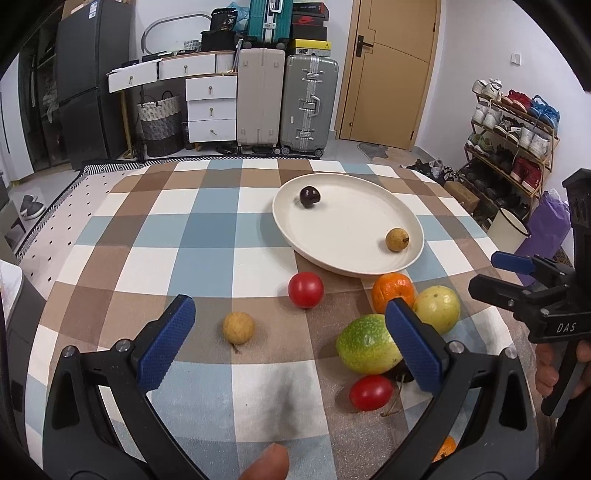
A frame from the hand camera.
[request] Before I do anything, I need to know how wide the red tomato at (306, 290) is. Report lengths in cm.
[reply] 3
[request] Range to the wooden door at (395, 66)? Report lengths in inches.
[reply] 60
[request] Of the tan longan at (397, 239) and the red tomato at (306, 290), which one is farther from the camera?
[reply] tan longan
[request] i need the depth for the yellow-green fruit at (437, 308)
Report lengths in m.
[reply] 0.15
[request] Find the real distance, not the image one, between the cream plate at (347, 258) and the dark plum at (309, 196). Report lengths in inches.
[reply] 4
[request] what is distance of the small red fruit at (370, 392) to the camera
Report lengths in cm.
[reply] 12
